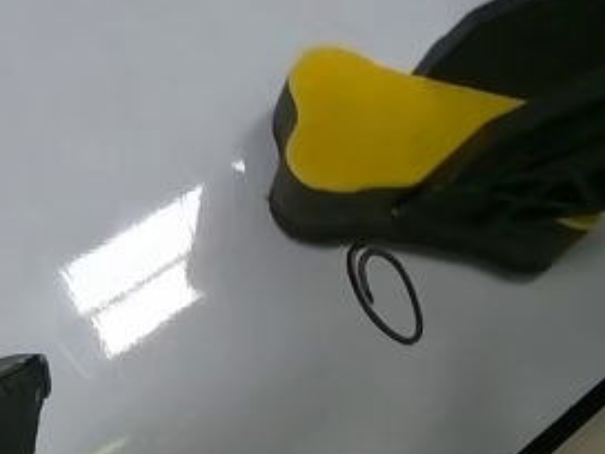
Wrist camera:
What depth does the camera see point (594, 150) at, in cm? The depth is 15.2 cm.
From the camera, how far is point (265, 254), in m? That's 0.188 m.
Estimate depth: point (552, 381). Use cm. Somewhere near 19.6 cm.
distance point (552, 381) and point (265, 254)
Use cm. roughly 7.0 cm
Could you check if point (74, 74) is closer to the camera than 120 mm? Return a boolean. false
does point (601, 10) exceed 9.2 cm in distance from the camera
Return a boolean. true
